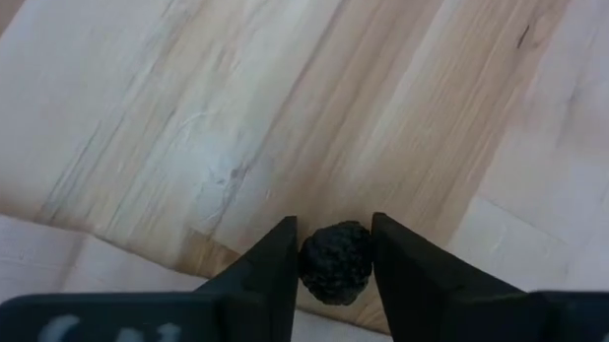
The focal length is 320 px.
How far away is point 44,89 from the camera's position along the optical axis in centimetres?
11.1

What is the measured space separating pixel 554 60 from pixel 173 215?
15.2 centimetres

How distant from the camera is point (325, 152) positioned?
0.11 m

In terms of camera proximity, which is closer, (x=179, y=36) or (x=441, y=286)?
(x=441, y=286)

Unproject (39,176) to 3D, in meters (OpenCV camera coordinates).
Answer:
(-0.091, 0.002, 0.109)

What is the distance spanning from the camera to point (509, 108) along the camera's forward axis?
0.390 ft

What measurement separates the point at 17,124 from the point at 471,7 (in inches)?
6.72

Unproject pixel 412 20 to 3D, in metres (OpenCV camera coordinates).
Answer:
(0.041, -0.057, 0.120)

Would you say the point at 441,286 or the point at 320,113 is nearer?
the point at 441,286

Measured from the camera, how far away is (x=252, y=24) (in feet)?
0.38

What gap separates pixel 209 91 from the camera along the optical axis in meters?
0.11

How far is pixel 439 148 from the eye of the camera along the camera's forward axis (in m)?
0.12

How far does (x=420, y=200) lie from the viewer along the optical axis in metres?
0.11

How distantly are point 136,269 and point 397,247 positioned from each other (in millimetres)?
84

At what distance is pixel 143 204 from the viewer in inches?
4.32

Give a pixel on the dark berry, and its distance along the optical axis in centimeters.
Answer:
[335, 264], 9.6 centimeters

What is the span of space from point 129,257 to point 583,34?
18.6 cm
